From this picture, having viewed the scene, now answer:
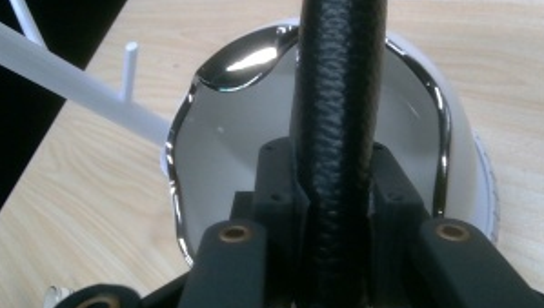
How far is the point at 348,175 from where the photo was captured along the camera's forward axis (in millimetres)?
82

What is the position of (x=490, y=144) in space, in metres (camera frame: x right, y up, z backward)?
(0.119, 0.005, -0.211)

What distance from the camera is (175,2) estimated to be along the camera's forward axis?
46.1 cm

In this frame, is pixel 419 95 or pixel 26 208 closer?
pixel 419 95

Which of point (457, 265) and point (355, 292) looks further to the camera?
point (355, 292)

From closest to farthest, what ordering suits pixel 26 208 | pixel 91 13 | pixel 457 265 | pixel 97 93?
1. pixel 457 265
2. pixel 97 93
3. pixel 26 208
4. pixel 91 13

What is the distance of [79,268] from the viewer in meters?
0.37

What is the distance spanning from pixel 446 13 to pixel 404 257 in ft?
0.76

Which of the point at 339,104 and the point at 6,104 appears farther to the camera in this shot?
the point at 6,104

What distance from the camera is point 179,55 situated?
0.41 m

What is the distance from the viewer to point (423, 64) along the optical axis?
142mm

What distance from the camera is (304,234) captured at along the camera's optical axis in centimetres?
8.3

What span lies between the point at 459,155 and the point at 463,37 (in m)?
0.14

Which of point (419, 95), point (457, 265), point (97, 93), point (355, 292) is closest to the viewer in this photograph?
point (457, 265)

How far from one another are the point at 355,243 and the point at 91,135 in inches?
16.76

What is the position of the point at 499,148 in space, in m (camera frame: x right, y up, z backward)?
(0.122, 0.003, -0.208)

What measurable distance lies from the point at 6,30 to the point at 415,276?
0.24 meters

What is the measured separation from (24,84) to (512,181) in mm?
566

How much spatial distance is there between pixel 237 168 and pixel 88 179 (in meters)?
0.27

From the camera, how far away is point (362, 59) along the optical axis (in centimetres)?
8.3

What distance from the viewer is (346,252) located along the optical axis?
0.08m

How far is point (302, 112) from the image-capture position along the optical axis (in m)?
0.09

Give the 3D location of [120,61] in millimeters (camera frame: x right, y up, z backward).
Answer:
(-182, 112, -478)
